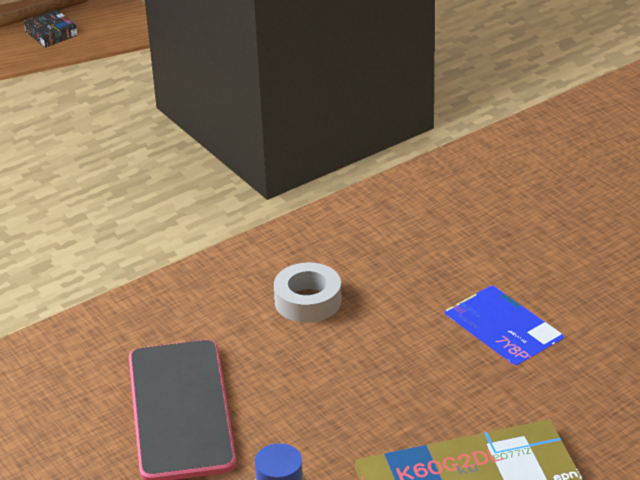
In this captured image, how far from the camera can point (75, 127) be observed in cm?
308.1

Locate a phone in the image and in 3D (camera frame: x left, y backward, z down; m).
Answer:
(181, 411), at (0.104, -1.260, 0.129)

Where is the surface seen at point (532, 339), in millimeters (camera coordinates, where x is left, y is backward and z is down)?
(-168, -1324, 79)

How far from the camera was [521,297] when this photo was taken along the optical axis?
1.37 metres

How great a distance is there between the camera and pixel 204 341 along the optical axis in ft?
4.34

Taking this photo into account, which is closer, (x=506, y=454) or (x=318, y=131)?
(x=506, y=454)

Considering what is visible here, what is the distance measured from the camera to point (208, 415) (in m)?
1.25

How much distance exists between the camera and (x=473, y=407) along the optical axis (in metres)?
1.26

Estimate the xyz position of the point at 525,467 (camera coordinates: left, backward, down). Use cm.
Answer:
(-14.7, -119.9, 16.3)

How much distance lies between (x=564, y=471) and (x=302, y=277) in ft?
0.97

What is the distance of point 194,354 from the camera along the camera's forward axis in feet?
4.30

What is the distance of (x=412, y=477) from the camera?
1195 mm

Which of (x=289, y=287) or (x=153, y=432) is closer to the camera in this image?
(x=153, y=432)

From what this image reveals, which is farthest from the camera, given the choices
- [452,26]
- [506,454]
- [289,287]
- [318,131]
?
[452,26]

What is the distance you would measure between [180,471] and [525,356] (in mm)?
290

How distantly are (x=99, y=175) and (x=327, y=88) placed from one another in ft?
1.46

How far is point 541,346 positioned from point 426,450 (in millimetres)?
156

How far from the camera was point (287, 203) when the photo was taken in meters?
2.87

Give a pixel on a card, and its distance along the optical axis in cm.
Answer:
(504,325), 133.9 cm
